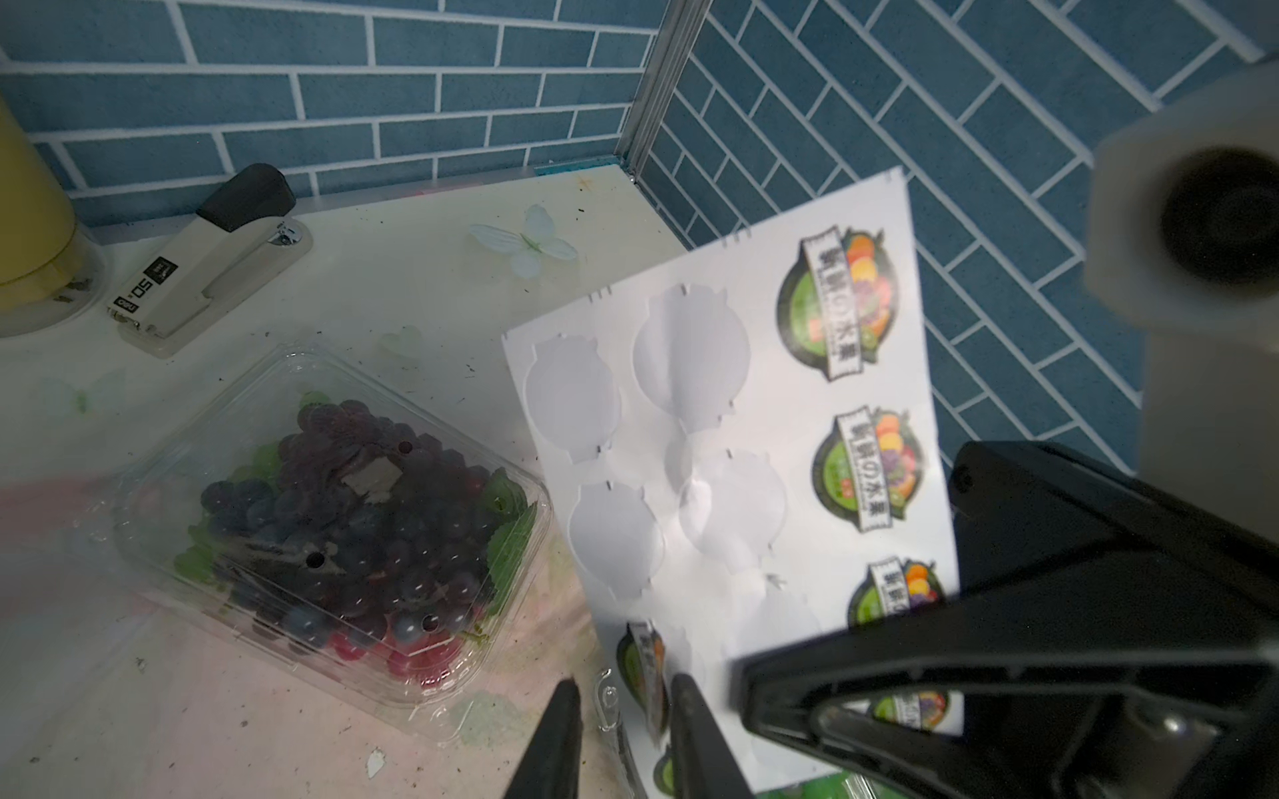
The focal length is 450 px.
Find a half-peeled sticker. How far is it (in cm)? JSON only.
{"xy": [645, 674], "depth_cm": 9.9}
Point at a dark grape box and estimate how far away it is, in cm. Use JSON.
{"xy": [361, 513], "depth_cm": 24.0}
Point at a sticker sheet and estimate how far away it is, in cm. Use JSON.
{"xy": [727, 387], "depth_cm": 8.3}
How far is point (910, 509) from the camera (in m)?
0.09
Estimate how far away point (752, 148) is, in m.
0.55
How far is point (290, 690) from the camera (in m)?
0.26
